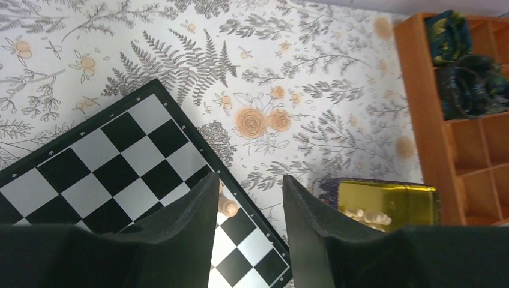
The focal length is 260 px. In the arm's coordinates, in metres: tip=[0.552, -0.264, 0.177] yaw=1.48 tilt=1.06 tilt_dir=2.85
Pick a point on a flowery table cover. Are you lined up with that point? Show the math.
Flowery table cover: at (278, 70)
Going straight down, the gripper lands at: (205, 182)
Gap right in the image: about 0.094 m
Gap up in the image: about 0.153 m
Image right, in the arm's axes = (cos(yaw), sin(yaw)) = (cos(1.48), sin(1.48)) = (0.091, 0.996)
Image up, in the arm's axes = (-sin(yaw), cos(yaw)) = (-0.996, 0.091)
Move = gap right * image right + gap up * image up = 0.094 * (0.091, 0.996) + 0.153 * (-0.996, 0.091) = (-0.144, 0.108) m
Goal = tip + move = (0.552, -0.264) + (-0.144, 0.108) = (0.408, -0.156) m
Length of the move = sqrt((-0.144)^2 + 0.108^2) = 0.180 m
Lined up (within 0.02 m)? 0.180 >= 0.02, so no
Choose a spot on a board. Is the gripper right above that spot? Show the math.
Board: at (129, 160)
Going straight down, the gripper lands at: (205, 182)
Gap right in the image: about -0.080 m
Gap up in the image: about 0.022 m
Image right, in the arm's axes = (cos(yaw), sin(yaw)) = (cos(1.48), sin(1.48)) = (0.091, 0.996)
Image up, in the arm's axes = (-sin(yaw), cos(yaw)) = (-0.996, 0.091)
Move = gap right * image right + gap up * image up = -0.080 * (0.091, 0.996) + 0.022 * (-0.996, 0.091) = (-0.029, -0.078) m
Goal = tip + move = (0.552, -0.264) + (-0.029, -0.078) = (0.523, -0.342) m
Length of the move = sqrt((-0.029)^2 + (-0.078)^2) = 0.083 m
Lined up (within 0.02 m)? 0.083 >= 0.02, so no
